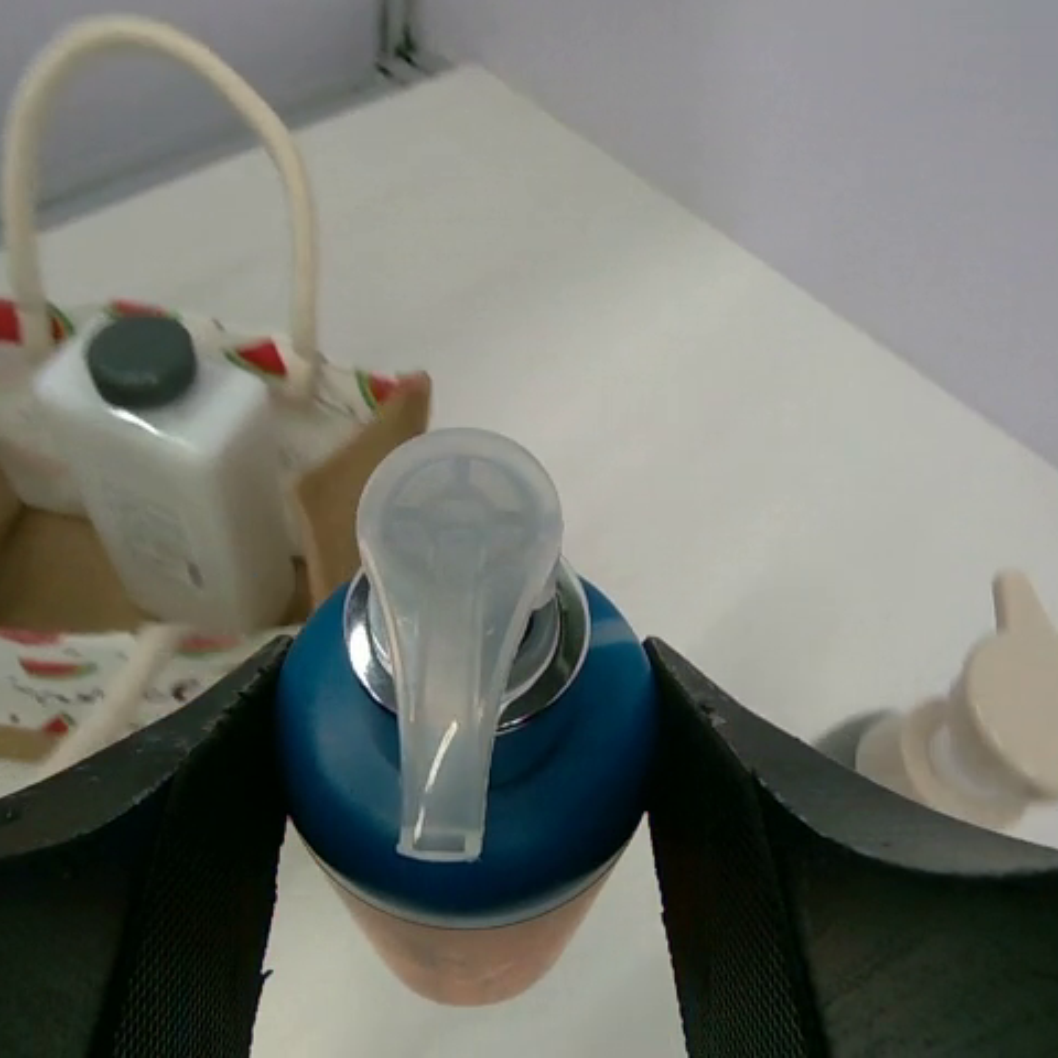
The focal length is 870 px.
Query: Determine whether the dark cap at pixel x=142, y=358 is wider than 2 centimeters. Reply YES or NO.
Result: YES
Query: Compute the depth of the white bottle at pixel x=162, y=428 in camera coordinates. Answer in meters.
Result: 0.298 meters
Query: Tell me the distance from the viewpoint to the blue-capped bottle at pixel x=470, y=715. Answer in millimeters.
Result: 92 millimeters
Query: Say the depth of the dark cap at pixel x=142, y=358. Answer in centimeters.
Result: 28.9 centimeters
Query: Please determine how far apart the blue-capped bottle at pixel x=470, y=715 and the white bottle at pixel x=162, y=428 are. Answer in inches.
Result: 9.5 inches
